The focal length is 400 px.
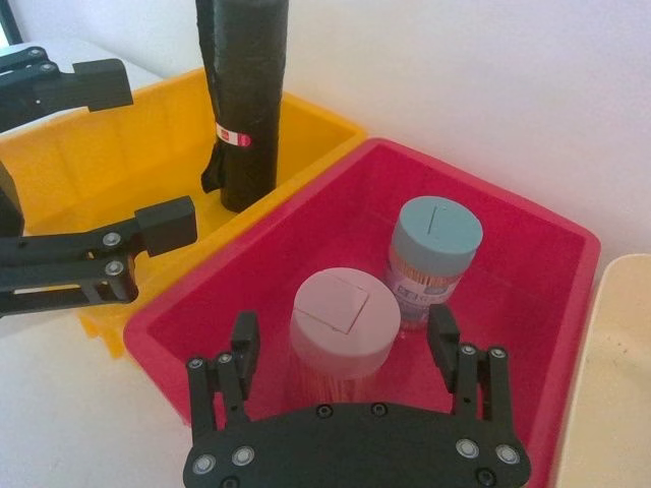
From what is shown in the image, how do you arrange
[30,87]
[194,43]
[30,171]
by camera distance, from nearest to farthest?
[30,87]
[30,171]
[194,43]

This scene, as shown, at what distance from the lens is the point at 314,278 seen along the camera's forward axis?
19.0cm

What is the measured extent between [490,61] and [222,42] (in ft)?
0.596

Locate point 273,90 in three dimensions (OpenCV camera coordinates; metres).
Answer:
(-0.035, -0.097, 0.254)

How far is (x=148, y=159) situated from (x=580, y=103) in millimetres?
334

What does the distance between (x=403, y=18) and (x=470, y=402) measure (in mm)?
276

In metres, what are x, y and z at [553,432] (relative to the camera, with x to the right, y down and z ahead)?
(0.092, 0.077, 0.161)

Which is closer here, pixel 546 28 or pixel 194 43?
pixel 546 28

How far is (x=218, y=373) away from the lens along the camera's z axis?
140mm

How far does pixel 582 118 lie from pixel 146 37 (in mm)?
471

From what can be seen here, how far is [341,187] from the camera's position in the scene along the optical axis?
286 mm

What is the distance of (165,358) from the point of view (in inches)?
6.67

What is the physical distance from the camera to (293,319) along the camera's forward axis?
17.6cm

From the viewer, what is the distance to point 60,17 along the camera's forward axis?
565mm

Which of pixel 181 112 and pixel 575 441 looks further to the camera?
pixel 181 112

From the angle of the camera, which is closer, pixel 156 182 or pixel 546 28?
pixel 546 28

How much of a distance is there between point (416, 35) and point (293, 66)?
0.135 metres

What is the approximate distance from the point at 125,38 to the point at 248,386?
52.5 cm

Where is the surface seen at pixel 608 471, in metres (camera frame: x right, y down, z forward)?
(0.156, 0.127, 0.220)

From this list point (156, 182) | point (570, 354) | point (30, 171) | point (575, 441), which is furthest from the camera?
point (156, 182)

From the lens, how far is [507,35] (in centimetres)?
26.0

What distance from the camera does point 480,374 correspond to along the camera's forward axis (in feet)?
0.479

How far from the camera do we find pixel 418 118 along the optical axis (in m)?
0.331
